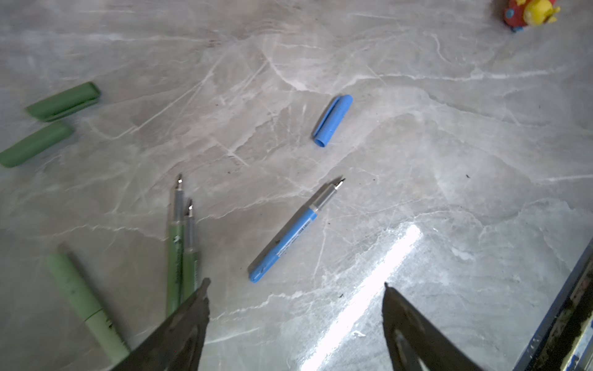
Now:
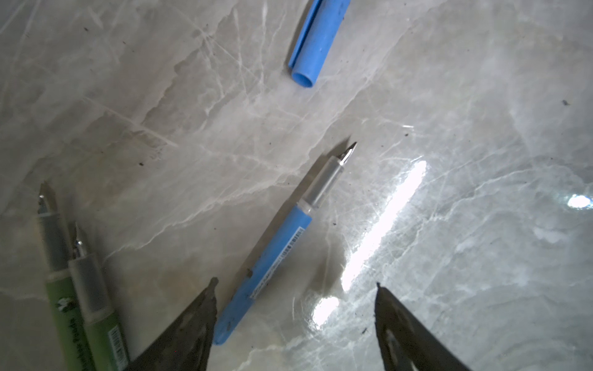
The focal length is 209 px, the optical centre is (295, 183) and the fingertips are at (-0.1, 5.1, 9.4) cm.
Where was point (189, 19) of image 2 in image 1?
[266, 107]
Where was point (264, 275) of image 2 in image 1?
[286, 243]
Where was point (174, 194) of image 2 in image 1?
[242, 191]
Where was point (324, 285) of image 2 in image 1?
[319, 260]
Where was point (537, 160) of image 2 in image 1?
[452, 206]
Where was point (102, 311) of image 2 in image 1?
[192, 249]
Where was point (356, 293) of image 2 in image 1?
[338, 269]
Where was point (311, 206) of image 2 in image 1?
[317, 208]
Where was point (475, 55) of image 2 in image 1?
[414, 143]
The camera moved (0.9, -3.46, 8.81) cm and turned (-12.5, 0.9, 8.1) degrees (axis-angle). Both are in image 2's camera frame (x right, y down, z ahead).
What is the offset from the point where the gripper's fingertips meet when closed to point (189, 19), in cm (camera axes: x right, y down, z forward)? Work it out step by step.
In image 1: (266, 107)
Lens distortion: small
Corrected for the turn = (266, 107) rotated by (12.5, -0.9, -8.1) degrees = (244, 56)
Parallax in x = 244 - 189 = 55 px
Pixels from centre = 244 - 295 = -51 px
Depth = (focal length * move right - pixels from centre * move ahead) / parallax = (209 * 0.9 - (-51) * 8.81) / 55 = (188.1 - (-449.31)) / 55 = 637.41 / 55 = 11.6 cm
Right of the camera: about -5.9 cm
Down from the camera: about -8.5 cm
From the fingertips = (right, down, depth) - fingertips = (-5.9, -8.5, 11.6) - (-0.1, 5.1, 9.4) = (-5.8, -13.6, 2.2) cm
Between the fingers? no
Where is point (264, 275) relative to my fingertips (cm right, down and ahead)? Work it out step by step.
In image 1: (286, 243)
Lens distortion: small
Corrected for the turn = (286, 243) rotated by (12.5, -0.9, -8.1) degrees = (288, 197)
Parallax in y = 197 - 275 = -78 px
Pixels from centre = 197 - 183 = 14 px
Depth = (focal length * move down - pixels from centre * move ahead) / parallax = (209 * (-3.46) - 14 * 8.81) / (-78) = (-723.14 - 123.34) / (-78) = -846.48 / (-78) = 10.9 cm
Right of the camera: about -1.6 cm
Down from the camera: about 4.5 cm
From the fingertips = (right, down, depth) - fingertips = (-1.6, 4.5, 10.9) - (-0.1, 5.1, 9.4) = (-1.5, -0.6, 1.5) cm
Between the fingers? no
